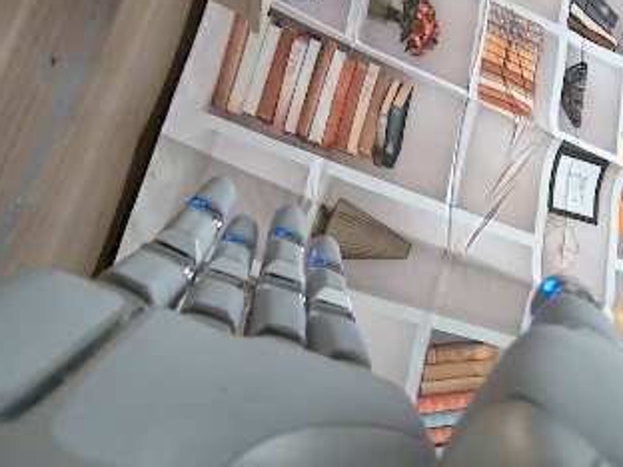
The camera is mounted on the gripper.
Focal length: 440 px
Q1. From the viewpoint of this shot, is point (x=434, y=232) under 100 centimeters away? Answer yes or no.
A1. yes

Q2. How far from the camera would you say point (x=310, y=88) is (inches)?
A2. 23 inches

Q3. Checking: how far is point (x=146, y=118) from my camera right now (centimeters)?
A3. 55 centimeters

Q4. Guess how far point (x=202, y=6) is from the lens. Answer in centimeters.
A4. 60 centimeters

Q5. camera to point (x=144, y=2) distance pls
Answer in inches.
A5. 17 inches

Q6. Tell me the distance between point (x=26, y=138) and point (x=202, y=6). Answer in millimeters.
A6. 377 millimeters

